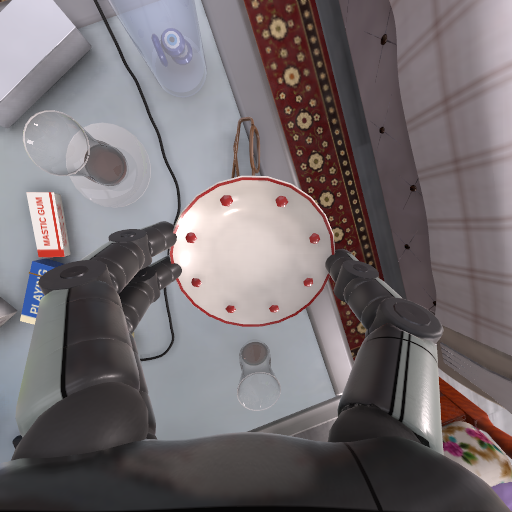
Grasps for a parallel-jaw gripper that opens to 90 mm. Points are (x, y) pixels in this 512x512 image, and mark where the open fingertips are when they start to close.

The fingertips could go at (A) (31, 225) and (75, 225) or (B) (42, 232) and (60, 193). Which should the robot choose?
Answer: A

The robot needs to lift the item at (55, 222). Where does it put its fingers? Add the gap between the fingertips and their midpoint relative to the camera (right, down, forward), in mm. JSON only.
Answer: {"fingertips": [[28, 224], [78, 227]], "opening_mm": 64, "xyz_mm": [-278, -42, 271]}

